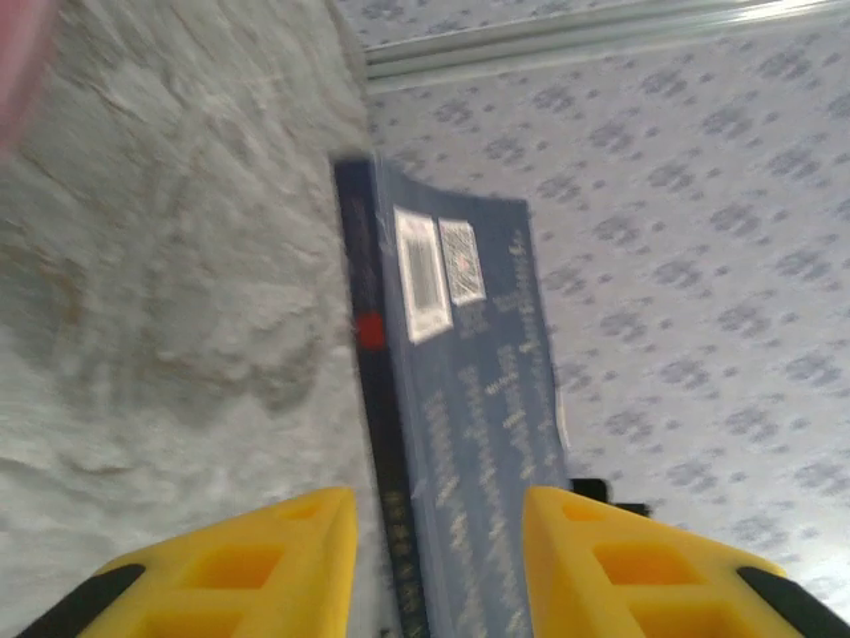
<question>From the jaws, how far left or right is the dark book near (449, 326)?</question>
<answer>0.003 m to the right</answer>
<question>on the wrist cam picture how far up or down is the dark book near (449, 326) from where the fingers aim</question>
<answer>0.008 m up</answer>
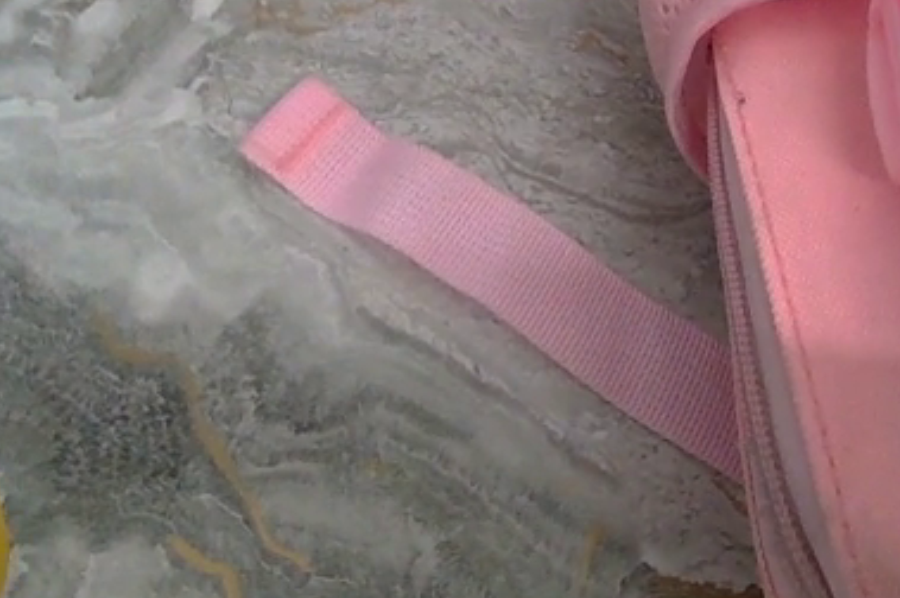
<question>From the jaws, how far left or right is the pink strap near (371, 183)?</question>
<answer>0.018 m to the left</answer>
